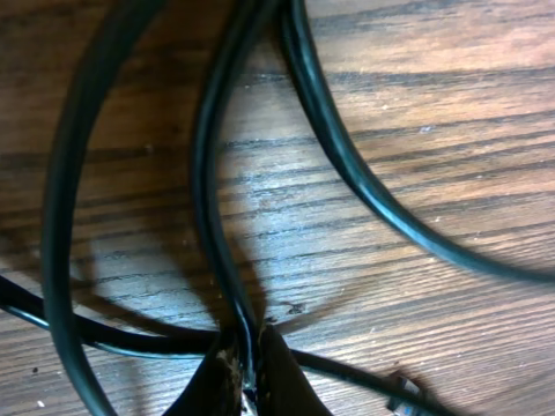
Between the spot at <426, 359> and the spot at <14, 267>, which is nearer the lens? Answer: The spot at <14, 267>
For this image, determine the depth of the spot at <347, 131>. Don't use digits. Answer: Seventy-one millimetres
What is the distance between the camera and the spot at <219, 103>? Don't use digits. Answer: Sixty-one millimetres
